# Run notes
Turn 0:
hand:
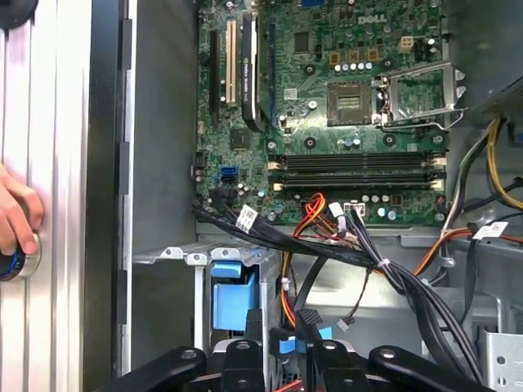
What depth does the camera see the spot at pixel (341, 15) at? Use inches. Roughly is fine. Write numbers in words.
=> Thirteen inches.
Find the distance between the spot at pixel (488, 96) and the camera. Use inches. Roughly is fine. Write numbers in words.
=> Nine inches.
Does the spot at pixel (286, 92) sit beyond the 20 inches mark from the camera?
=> No.
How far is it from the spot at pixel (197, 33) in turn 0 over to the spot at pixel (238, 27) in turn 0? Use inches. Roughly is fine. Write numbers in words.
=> Two inches.
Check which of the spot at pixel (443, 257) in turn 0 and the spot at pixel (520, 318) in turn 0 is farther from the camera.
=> The spot at pixel (443, 257) in turn 0.
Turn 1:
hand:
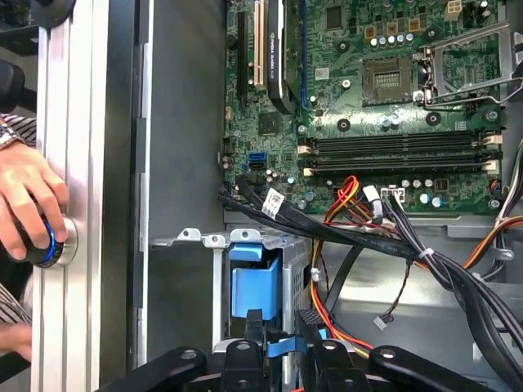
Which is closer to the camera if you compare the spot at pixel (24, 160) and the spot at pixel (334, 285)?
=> The spot at pixel (334, 285).
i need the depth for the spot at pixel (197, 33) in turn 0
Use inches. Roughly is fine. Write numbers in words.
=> Fourteen inches.
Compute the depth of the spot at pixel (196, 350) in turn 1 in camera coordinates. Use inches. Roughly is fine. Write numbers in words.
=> Four inches.
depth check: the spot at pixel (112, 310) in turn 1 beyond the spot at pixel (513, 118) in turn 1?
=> No.
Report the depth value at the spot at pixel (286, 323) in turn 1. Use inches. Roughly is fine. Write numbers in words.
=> Seven inches.
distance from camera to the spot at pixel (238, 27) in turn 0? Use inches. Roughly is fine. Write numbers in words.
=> Thirteen inches.
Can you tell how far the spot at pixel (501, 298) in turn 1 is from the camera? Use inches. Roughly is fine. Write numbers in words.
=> Eight inches.
